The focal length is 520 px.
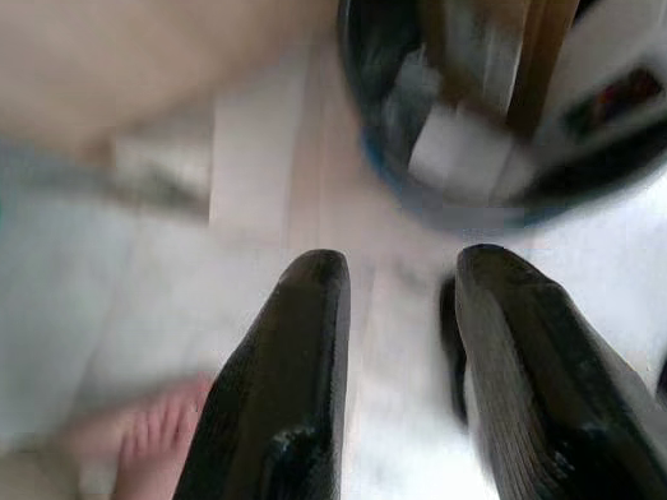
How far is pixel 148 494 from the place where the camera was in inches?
23.16

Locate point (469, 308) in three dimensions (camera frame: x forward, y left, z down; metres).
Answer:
(0.088, -0.023, 0.010)

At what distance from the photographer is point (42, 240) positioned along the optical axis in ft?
2.442

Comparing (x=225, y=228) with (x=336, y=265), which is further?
(x=225, y=228)

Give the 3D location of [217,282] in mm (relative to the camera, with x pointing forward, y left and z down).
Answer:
(669, 145, 40)

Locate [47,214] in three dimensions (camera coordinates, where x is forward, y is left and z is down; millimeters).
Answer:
(745, 394, -49)

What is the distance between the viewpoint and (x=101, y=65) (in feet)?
1.787

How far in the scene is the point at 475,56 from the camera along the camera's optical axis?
0.467 meters

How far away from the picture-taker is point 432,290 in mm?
631

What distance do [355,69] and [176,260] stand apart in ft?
1.302

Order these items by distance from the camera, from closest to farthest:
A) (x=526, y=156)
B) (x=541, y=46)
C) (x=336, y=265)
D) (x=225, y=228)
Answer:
1. (x=336, y=265)
2. (x=541, y=46)
3. (x=526, y=156)
4. (x=225, y=228)

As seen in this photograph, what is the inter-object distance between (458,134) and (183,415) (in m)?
0.456

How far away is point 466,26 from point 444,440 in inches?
17.83

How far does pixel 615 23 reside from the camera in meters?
0.377

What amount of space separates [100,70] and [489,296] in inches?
22.73

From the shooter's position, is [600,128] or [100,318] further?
[100,318]

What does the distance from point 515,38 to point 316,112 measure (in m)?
0.313

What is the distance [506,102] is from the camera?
493 mm

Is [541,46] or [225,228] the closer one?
[541,46]

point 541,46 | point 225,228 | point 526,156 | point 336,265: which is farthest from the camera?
point 225,228

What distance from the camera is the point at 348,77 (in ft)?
1.240

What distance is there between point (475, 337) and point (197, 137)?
25.72 inches

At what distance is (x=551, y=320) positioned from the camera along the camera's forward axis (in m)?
0.068
